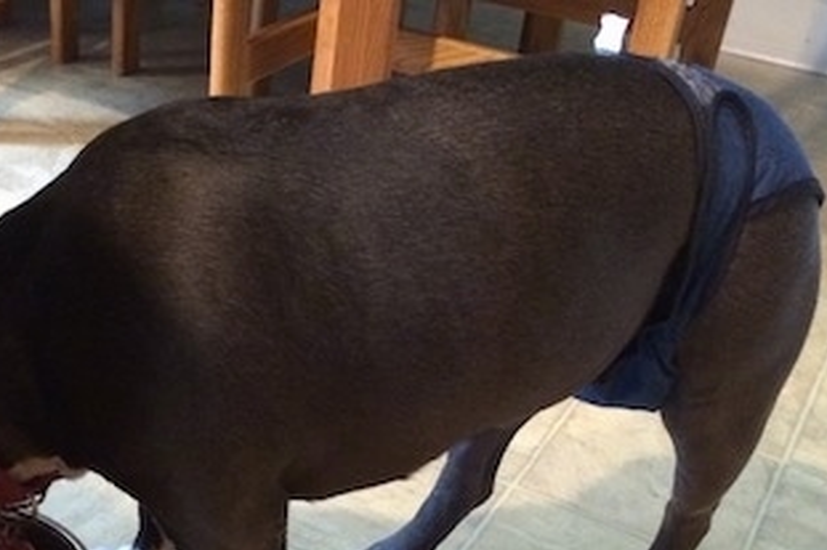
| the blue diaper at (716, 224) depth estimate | 1.358 m |
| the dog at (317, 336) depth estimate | 1.279 m |
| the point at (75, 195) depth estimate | 1.260 m |
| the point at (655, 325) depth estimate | 1.406 m |
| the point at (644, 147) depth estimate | 1.333 m |
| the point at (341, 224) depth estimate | 1.279 m |
